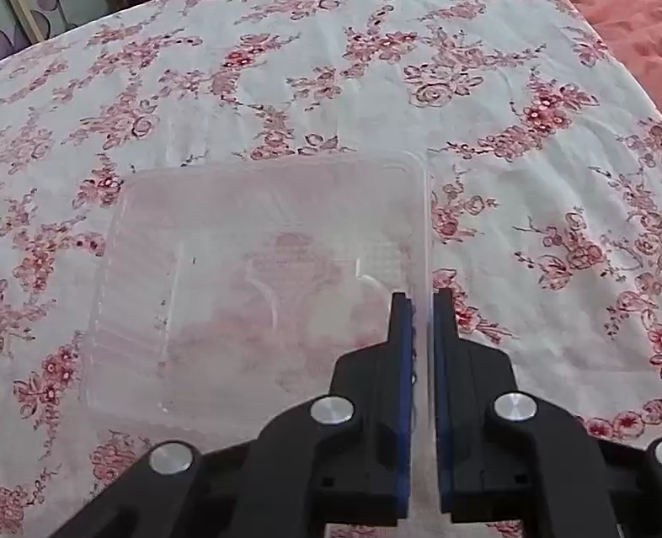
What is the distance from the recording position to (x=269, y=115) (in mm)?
242

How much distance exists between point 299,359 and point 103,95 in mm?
231

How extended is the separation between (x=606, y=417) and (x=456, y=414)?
7.8 cm

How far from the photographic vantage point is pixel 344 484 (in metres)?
0.07

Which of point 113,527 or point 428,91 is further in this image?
point 428,91

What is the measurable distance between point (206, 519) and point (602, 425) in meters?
0.11

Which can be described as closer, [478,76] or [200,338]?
[200,338]

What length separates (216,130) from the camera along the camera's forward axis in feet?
0.80

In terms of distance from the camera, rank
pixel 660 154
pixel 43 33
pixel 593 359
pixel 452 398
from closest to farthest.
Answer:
pixel 452 398, pixel 593 359, pixel 660 154, pixel 43 33

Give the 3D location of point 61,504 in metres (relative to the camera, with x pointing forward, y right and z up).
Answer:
(0.154, -0.099, -0.087)

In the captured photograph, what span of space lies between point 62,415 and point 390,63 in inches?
8.65

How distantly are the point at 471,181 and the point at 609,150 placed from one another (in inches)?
2.37

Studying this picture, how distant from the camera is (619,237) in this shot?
16.2 cm

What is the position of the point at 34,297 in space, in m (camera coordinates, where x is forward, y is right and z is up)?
(0.211, -0.137, -0.018)

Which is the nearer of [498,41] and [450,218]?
[450,218]

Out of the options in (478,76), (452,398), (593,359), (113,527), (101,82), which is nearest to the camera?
(113,527)

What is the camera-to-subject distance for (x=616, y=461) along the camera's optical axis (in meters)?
0.07

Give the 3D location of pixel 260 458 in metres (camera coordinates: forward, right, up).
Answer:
(0.073, -0.011, -0.028)

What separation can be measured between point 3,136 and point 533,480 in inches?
14.55

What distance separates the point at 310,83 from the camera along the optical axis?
0.25 m

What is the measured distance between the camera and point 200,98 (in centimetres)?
26.5

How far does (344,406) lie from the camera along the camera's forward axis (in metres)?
0.08

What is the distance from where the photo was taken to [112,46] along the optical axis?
1.099 ft
